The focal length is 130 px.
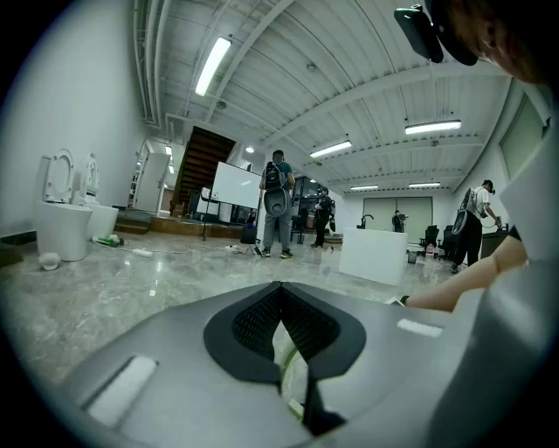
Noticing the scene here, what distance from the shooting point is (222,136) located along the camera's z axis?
3.23 meters

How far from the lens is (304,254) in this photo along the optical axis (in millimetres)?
2513

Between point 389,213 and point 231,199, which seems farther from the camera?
point 389,213

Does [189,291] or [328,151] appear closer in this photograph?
[189,291]

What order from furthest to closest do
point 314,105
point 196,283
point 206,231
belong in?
point 206,231, point 314,105, point 196,283

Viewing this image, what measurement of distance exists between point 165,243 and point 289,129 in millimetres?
3303

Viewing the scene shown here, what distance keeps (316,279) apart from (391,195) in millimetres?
6272

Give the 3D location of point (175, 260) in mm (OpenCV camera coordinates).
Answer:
(-1054, 400, 1062)

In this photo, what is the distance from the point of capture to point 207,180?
168.42 inches

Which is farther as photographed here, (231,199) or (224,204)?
(224,204)

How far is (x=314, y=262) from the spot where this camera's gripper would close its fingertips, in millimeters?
1936

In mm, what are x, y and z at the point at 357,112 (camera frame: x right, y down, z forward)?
(1522, -2152, 1961)

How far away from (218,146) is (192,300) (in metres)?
4.09

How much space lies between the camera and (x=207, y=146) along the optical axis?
330.9 centimetres

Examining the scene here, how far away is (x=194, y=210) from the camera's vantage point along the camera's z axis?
13.236ft

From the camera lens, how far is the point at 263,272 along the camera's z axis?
1.25 m

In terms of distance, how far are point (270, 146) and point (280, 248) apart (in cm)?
295.6

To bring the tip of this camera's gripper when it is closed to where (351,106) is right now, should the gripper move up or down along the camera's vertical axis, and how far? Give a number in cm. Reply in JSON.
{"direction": "up", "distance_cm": 223.0}

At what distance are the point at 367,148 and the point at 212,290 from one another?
437.3 cm

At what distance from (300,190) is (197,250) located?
5.71 m

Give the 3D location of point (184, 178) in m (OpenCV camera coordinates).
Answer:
(-3.364, -1.461, 3.848)

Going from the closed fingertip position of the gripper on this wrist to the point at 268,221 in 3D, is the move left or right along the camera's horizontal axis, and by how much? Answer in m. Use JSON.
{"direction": "left", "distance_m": 0.197}

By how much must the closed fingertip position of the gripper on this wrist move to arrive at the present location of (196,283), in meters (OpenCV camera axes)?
(-0.612, 0.398, 0.681)

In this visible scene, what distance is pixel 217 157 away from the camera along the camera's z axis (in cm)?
373.5

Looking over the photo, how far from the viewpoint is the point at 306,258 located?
6.949 ft

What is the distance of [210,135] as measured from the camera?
118.76 inches

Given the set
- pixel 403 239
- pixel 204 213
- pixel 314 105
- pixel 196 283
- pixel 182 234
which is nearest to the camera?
pixel 196 283
